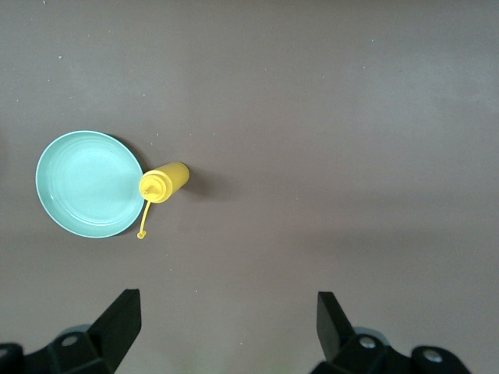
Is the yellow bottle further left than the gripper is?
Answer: Yes.
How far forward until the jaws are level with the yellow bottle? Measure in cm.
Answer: 26.0
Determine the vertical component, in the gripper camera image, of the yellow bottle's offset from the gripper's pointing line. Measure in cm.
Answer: up: 3.8
